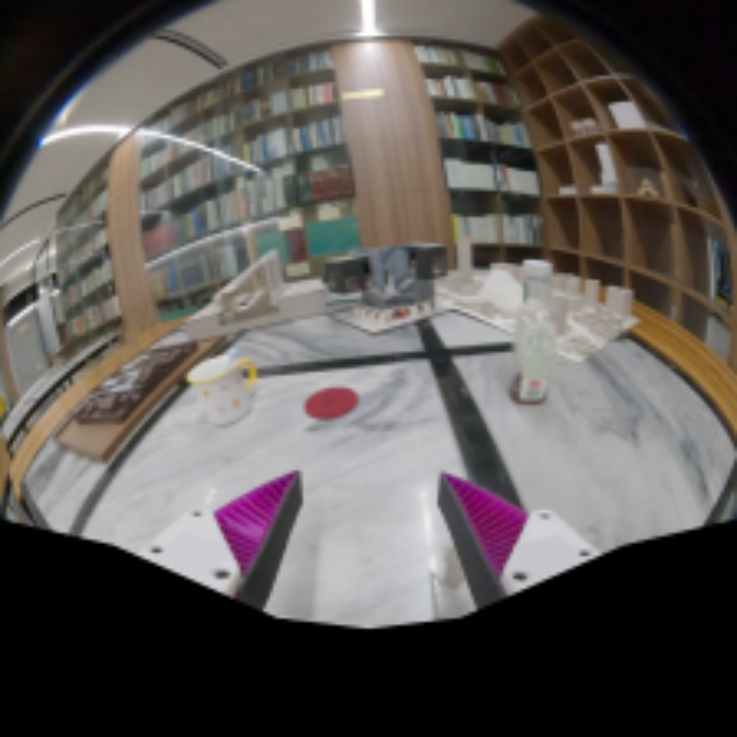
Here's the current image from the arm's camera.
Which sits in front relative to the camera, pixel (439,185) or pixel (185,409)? pixel (185,409)
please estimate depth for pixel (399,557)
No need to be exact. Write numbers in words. twenty-one centimetres
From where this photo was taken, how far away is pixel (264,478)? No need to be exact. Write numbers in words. thirty-two centimetres
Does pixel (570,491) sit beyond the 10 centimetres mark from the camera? yep
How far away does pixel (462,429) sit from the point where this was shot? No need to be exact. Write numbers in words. thirty-seven centimetres
